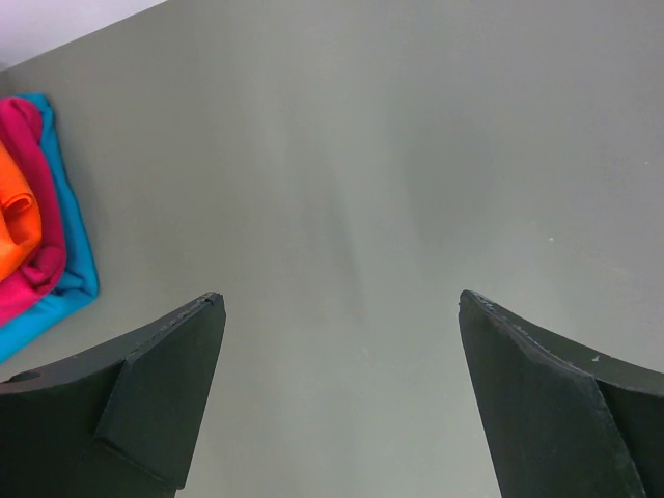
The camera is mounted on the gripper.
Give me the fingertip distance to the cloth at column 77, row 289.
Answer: 287 millimetres.
